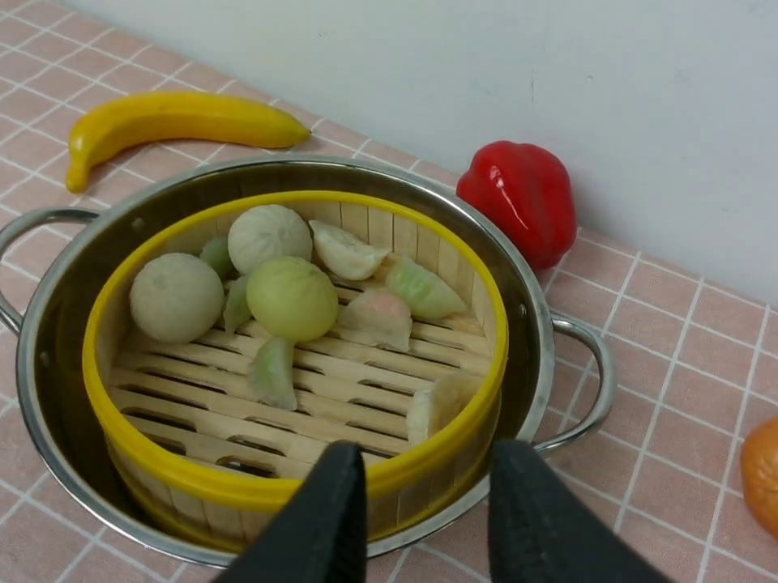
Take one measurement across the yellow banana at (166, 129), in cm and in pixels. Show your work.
Actual size ≈ 15.8 cm
Endpoints: (69, 151), (273, 107)
Size in pixels = √((273 - 69)² + (151 - 107)²) = 209 px
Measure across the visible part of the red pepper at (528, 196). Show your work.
Actual size ≈ 9.3 cm
Endpoints: (480, 149), (574, 241)
Size in pixels = √((574 - 480)² + (241 - 149)²) = 132 px
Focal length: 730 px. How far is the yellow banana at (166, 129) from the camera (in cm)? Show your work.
Depth = focal length · actual size / size in pixels = 730 · 15.8 / 209 = 55.2 cm
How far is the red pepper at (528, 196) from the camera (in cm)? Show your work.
Depth = focal length · actual size / size in pixels = 730 · 9.3 / 132 = 51.4 cm
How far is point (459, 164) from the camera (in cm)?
61.5
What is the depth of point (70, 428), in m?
0.366
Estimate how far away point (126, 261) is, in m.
0.415
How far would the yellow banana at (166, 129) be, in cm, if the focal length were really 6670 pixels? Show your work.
Depth = focal length · actual size / size in pixels = 6670 · 15.8 / 209 = 504.2 cm
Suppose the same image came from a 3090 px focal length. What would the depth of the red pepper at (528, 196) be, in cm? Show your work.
Depth = focal length · actual size / size in pixels = 3090 · 9.3 / 132 = 217.7 cm
